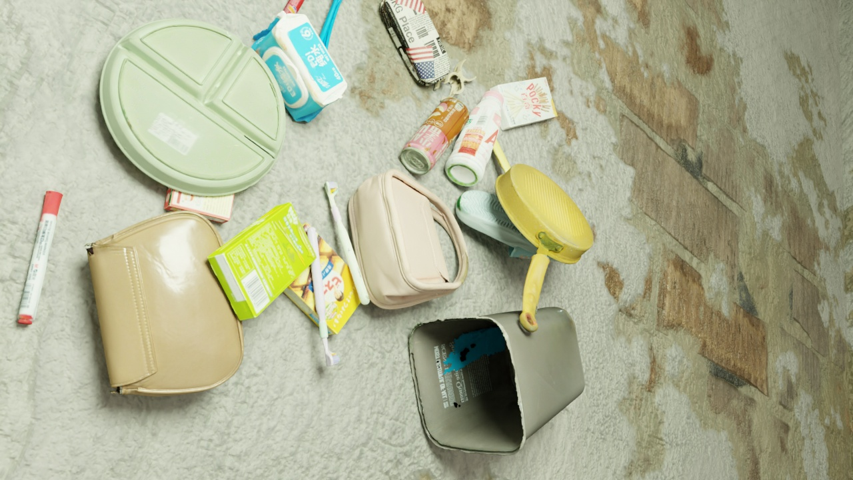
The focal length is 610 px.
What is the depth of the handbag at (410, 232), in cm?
94.9
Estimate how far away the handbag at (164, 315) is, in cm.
69.6
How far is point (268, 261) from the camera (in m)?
0.732
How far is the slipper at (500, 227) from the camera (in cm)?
109.3
